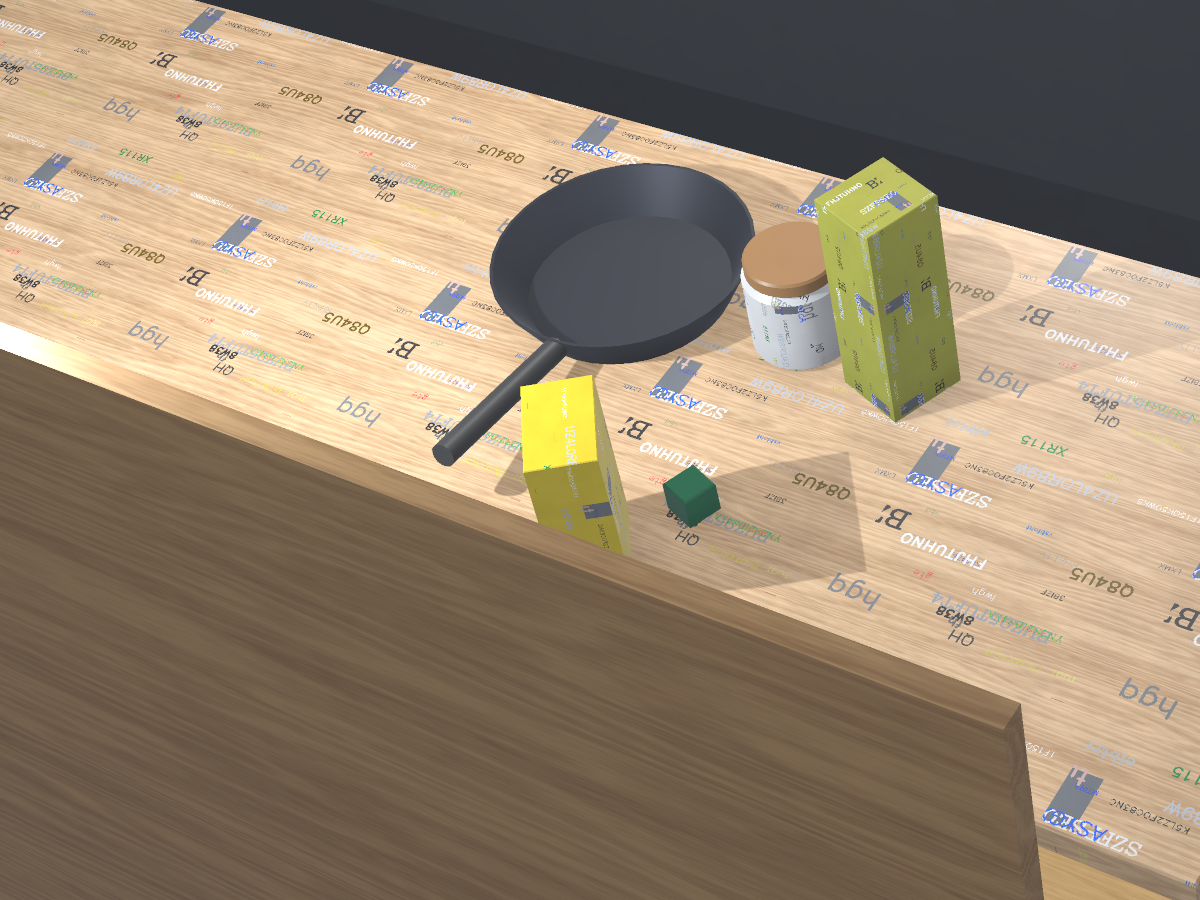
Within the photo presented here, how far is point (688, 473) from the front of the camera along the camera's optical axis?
2.201m

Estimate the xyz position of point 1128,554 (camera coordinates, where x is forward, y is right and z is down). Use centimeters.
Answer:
(209.7, 41.2, 8.2)

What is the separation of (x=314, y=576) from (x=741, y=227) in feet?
2.460

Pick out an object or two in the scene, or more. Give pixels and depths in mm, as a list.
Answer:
- cube [691,496]: 2183 mm
- box [889,288]: 2142 mm

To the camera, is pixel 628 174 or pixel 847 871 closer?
pixel 847 871

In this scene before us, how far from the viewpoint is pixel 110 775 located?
2269 mm

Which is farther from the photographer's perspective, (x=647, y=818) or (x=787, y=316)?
(x=787, y=316)

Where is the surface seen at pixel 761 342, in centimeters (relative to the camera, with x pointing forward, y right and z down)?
(229.8, 13.8, -9.2)

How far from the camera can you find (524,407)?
2107 millimetres

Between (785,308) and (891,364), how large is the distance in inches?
4.29

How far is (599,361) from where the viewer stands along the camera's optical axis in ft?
7.709

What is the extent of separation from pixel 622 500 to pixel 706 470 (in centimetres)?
9.1

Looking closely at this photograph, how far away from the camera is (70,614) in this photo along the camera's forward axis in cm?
206.7

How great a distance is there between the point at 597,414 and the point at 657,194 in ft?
1.380

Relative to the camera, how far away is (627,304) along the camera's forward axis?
239.8 cm

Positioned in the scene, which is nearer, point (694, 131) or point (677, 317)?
point (677, 317)

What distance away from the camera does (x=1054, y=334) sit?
2.278m

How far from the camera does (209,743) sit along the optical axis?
2091 millimetres
